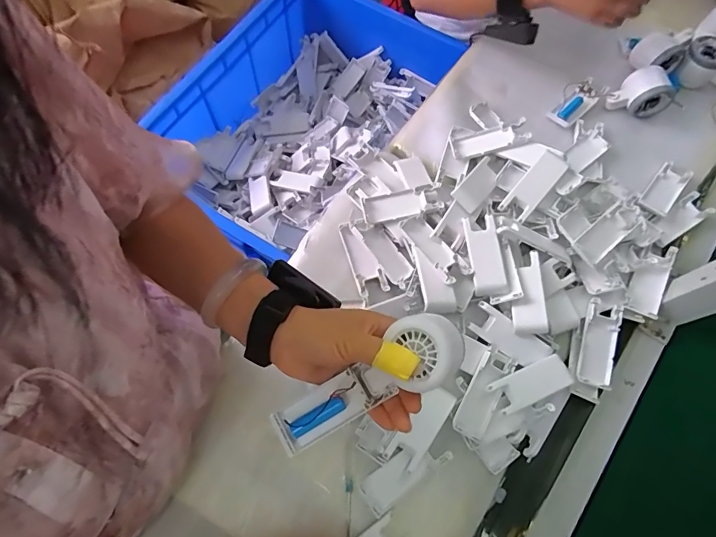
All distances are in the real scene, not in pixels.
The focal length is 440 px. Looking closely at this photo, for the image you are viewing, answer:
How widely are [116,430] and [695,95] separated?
2.871 feet

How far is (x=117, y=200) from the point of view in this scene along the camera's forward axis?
303mm

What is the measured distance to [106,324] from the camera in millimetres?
260

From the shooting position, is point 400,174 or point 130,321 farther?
point 400,174

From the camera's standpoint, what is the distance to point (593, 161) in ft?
2.070

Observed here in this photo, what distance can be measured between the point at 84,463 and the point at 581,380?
49.6cm

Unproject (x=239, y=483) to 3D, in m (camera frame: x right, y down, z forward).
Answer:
(-0.134, 0.243, 0.495)

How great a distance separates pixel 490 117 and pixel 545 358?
360 mm

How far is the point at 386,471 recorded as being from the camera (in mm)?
477

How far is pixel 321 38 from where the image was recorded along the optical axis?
0.920 m

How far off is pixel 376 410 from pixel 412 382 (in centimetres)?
6.0

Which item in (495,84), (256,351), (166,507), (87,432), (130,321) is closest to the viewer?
(87,432)

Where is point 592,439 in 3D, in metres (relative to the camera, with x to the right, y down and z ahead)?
(0.275, 0.201, 0.513)

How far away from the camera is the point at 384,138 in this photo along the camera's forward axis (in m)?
0.866

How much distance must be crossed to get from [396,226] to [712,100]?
0.548 m

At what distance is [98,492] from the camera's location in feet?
0.863

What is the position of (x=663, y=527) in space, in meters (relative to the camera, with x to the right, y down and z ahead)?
(0.477, 0.404, 0.681)

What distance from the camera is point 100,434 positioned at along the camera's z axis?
0.255 m

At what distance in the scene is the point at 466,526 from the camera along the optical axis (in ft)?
1.571

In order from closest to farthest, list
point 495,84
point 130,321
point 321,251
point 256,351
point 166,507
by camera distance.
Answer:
1. point 130,321
2. point 256,351
3. point 166,507
4. point 321,251
5. point 495,84

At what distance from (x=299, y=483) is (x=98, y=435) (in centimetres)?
28.8

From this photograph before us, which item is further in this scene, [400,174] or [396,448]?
[400,174]

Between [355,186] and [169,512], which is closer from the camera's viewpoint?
[169,512]
